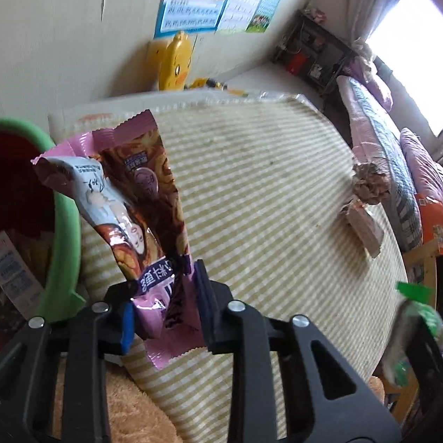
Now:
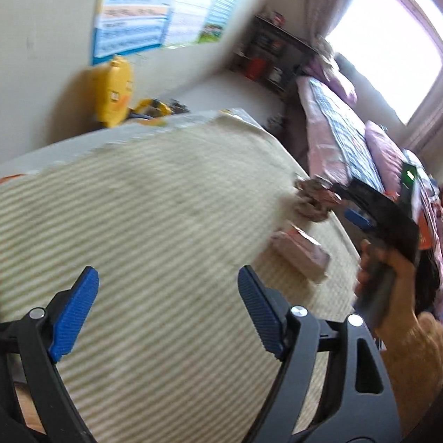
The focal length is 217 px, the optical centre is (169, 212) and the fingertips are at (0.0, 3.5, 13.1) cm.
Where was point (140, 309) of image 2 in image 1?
[249, 256]
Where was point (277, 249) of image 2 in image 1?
[347, 217]
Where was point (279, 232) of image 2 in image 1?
[348, 203]
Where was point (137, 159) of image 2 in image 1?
[231, 120]
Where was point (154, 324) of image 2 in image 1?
[261, 272]
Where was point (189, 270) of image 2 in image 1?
[286, 224]
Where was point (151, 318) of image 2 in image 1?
[259, 266]
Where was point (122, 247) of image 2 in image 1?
[230, 194]
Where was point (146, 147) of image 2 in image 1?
[236, 111]
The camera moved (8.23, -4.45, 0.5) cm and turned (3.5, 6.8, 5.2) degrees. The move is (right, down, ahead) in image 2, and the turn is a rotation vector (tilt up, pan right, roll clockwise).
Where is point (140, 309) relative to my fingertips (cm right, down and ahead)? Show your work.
Match in image 1: (249, 256)
Lens distortion: too large to triangulate
Estimated depth ≈ 18.6 cm
Right of the camera ≈ -2.7 cm
Down from the camera ≈ 9.1 cm
From the fingertips = (right, down, depth) − fingertips = (-2.7, 9.1, 18.6) − (0.0, 3.5, 13.1) = (-2.7, 5.6, 5.5) cm
Would closing now pinch that exact spot? no
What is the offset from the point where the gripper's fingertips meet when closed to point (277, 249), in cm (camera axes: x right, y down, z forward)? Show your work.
Match in image 1: (347, 217)
Lens distortion: too large to triangulate
Estimated depth ≈ 25.1 cm
Right of the camera ≈ 13.9 cm
Down from the camera ≈ 4.7 cm
From the fingertips = (right, down, depth) − fingertips = (13.9, 4.7, 25.1) − (0.0, 3.5, 13.1) = (13.9, 1.2, 12.0) cm
Would closing now pinch that exact spot? no
